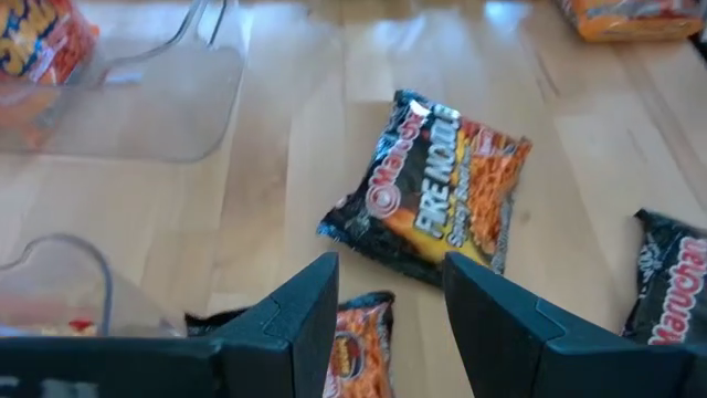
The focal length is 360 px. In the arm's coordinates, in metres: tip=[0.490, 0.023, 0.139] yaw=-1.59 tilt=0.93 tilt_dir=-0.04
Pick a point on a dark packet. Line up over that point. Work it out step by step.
Dark packet: at (359, 343)
Spot straight below the gripper: (370, 341)
Offset right in the picture ≈ -0.006 m
Offset up in the picture ≈ -0.001 m
Picture right, in the arm's axes = (cos(yaw), sin(yaw)) = (cos(-1.59), sin(-1.59)) = (-0.019, -1.000)
Picture up, in the arm's axes = (-sin(yaw), cos(yaw)) = (1.000, -0.019)
Move = offset right · picture right + offset up · picture up = -0.006 · (-0.019, -1.000) + (-0.001) · (1.000, -0.019) = (-0.001, 0.006) m
Target = tip + move = (0.490, 0.023) + (-0.001, 0.006) = (0.489, 0.029) m
Distance to move = √((-0.001)² + 0.006²) = 0.006 m
Lined up before the move (within 0.02 m)? 0.006 < 0.02, so yes
